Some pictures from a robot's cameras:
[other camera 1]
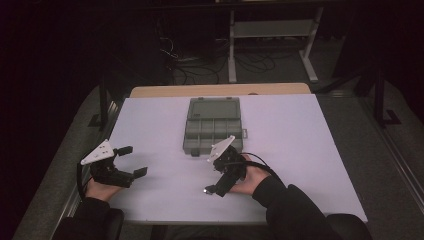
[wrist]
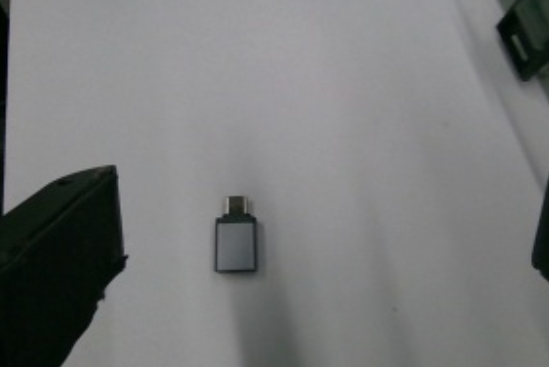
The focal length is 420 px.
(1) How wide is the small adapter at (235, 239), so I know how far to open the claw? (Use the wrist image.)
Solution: About 1.4 cm across.
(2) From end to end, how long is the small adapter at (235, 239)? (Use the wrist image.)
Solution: 2.6 cm.
